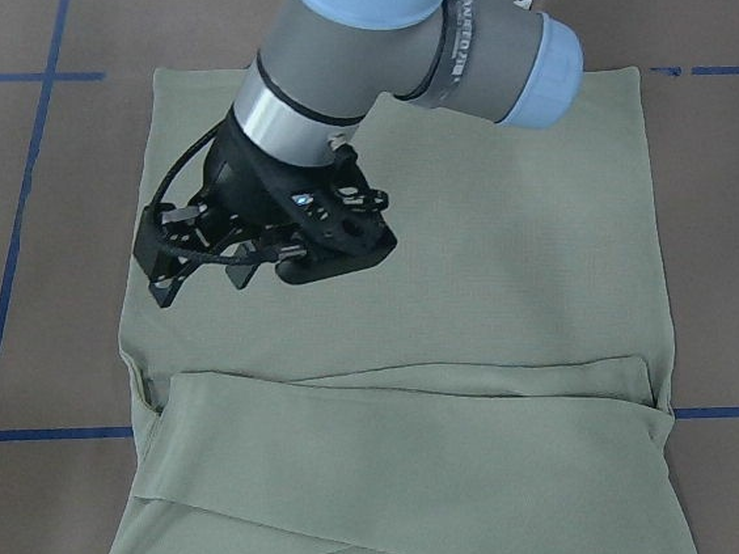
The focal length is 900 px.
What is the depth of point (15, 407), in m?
0.82
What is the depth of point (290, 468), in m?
0.81
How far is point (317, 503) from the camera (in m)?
0.79
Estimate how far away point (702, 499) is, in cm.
81.3
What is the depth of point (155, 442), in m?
0.80
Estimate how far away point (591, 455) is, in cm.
80.9
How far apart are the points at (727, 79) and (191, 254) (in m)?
0.65
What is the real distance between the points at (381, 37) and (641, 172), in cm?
50.5
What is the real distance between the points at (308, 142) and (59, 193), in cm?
48.7
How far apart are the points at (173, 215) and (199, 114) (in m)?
0.40
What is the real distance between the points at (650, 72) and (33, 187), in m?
0.67
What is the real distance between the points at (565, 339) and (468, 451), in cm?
14.7
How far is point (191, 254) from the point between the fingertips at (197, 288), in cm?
7.4
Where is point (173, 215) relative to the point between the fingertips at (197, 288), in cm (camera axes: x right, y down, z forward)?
1.8, -4.7, -10.5
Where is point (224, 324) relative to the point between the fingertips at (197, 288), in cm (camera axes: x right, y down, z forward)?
-2.5, 3.1, 16.2
